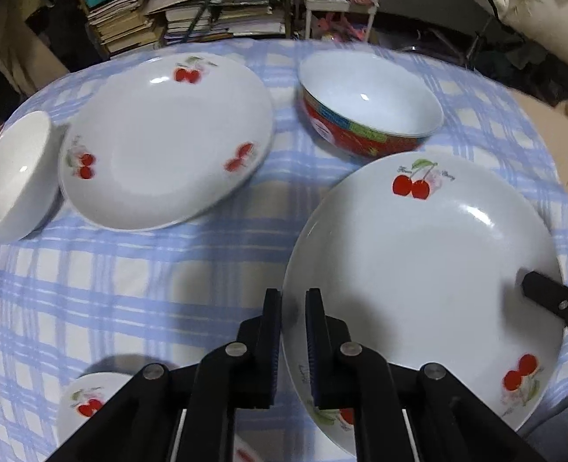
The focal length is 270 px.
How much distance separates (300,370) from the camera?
0.364 feet

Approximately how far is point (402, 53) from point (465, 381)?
35.0 cm

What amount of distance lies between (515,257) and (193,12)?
38.73 inches

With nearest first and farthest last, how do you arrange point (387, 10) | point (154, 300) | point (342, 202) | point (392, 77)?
point (342, 202) < point (154, 300) < point (392, 77) < point (387, 10)

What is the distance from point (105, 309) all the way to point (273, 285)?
0.129m

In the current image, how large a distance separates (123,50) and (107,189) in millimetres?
890

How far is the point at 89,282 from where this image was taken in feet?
0.544

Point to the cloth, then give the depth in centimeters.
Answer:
[146, 284], 17.2 centimeters

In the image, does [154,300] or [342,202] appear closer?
[342,202]

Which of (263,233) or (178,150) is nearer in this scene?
(263,233)

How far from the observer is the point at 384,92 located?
0.202 m

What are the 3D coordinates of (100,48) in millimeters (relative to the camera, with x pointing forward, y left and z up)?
(635, 669, 645)

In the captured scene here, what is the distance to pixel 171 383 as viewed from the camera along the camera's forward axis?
0.065 metres

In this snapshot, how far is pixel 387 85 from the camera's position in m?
0.198

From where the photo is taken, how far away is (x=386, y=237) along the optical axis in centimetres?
15.3

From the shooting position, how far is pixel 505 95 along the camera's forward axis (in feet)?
0.829

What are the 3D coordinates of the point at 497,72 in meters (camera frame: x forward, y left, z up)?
(0.793, -0.979, 0.732)

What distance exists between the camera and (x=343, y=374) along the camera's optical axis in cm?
7.0
